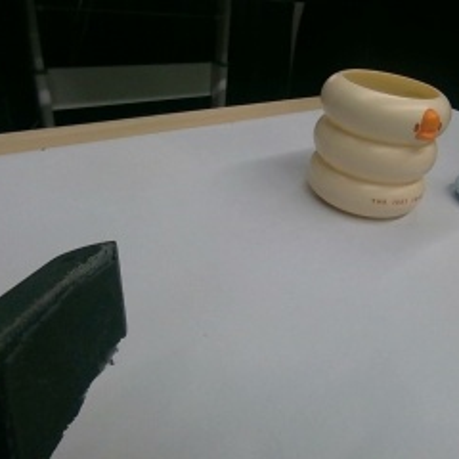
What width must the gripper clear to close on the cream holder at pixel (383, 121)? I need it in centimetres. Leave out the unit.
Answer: 9.6
